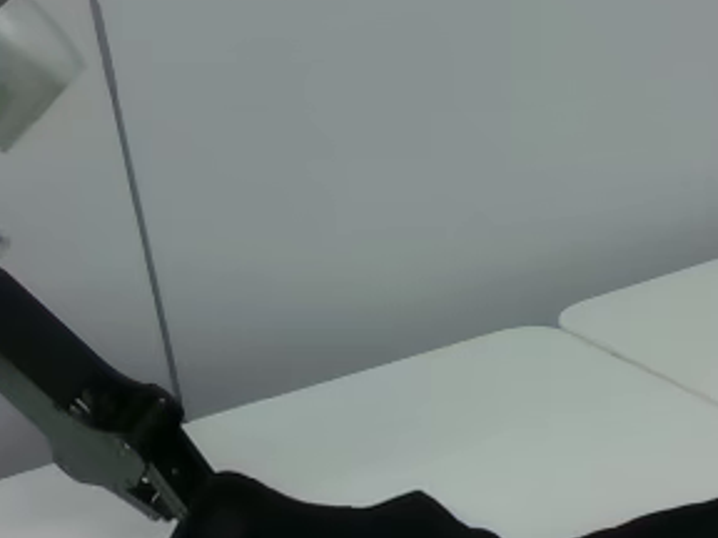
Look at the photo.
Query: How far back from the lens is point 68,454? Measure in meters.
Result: Point 68,454 lies at roughly 0.622 m from the camera.
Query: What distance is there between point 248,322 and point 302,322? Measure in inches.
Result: The real-world distance between point 248,322 and point 302,322 is approximately 1.3 in.
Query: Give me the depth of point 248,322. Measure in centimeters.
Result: Seen from the camera, point 248,322 lies at a depth of 88.6 cm.
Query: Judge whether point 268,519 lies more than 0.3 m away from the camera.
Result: yes
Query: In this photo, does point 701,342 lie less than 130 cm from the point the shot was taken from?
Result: yes
